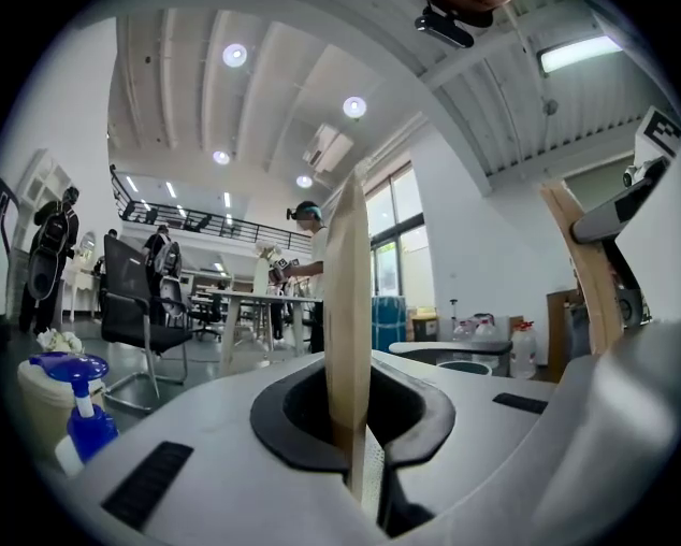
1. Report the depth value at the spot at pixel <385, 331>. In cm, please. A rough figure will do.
approximately 223cm
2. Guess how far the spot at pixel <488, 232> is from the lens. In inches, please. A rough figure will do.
approximately 73in
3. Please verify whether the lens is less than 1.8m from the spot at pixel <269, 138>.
no
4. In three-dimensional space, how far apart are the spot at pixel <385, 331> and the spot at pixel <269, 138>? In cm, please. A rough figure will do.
approximately 628cm
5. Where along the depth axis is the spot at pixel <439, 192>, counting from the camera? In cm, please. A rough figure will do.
approximately 255cm
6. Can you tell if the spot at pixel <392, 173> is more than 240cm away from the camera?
yes
